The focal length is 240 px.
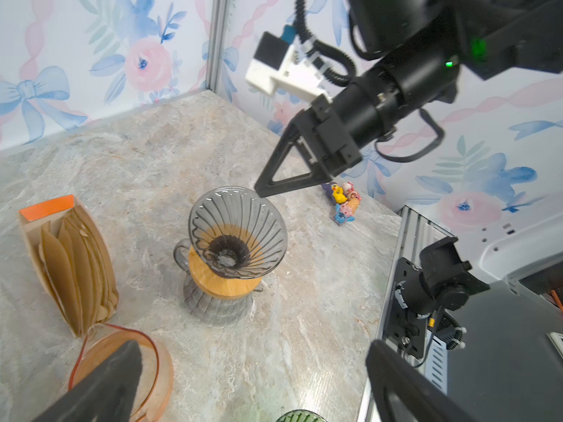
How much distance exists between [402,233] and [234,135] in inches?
20.16

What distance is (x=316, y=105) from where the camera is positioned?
0.697 ft

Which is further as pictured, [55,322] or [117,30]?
[117,30]

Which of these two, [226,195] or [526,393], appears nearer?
[226,195]

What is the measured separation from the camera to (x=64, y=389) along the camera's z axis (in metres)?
0.241

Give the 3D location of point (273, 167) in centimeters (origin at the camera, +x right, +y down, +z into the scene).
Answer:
(-1.1, -4.3, 25.7)

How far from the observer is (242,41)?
0.717 m

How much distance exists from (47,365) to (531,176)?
36.02 inches

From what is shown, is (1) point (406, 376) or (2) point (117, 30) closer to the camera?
(1) point (406, 376)

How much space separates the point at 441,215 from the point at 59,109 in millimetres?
967

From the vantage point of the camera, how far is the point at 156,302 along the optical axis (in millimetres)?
333

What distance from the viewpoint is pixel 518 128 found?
1.797 feet

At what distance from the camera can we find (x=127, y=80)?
21.99 inches

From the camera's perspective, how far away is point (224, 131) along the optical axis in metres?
0.663

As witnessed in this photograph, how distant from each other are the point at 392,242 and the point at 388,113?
1.453 ft

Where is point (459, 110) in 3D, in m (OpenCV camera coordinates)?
(0.388, -0.206, 0.574)

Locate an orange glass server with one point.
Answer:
(143, 364)

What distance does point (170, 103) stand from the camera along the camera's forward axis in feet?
2.136
